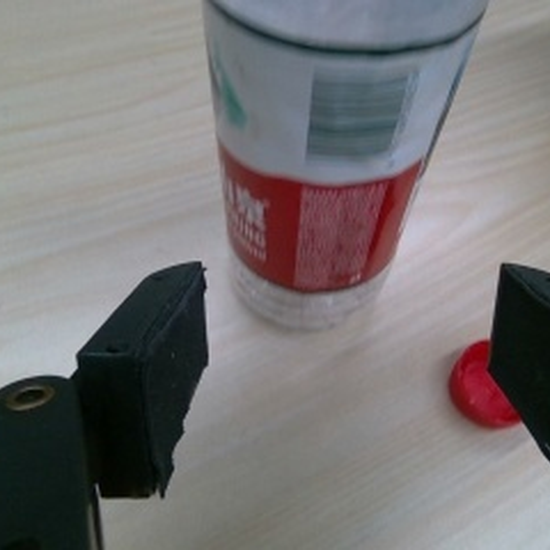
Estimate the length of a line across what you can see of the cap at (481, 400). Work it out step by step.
True size: about 2.9 cm
Opposite edges: (462, 351), (492, 428)
Apparent size = sqrt((492 - 462)^2 + (428 - 351)^2) = 83 px
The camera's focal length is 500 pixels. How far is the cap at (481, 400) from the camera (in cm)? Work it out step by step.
Depth = focal length * true size / apparent size = 500 * 2.9 / 83 = 17.5 cm
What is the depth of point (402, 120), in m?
0.11
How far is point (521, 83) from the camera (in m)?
0.30
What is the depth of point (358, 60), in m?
0.10
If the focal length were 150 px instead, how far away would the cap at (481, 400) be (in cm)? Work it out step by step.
Depth = focal length * true size / apparent size = 150 * 2.9 / 83 = 5.2 cm
